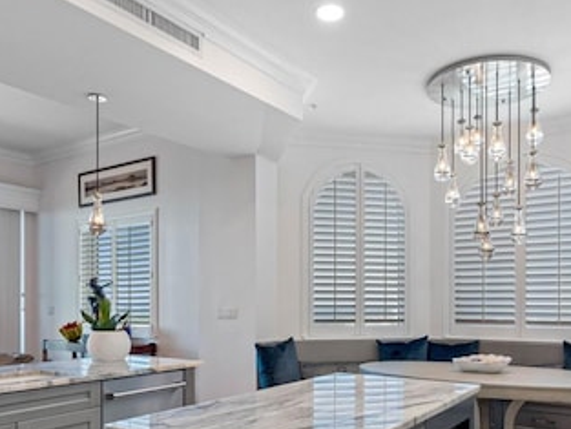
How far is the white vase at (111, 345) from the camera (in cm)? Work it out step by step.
Edge pixels: (85, 345), (131, 345)
Real size ≈ 30.2 cm
Apparent size = 131 − 85 = 46 px
Focal length ≈ 550 px
Depth = focal length × real size / apparent size = 550 × 30.2 / 46 = 361.1 cm
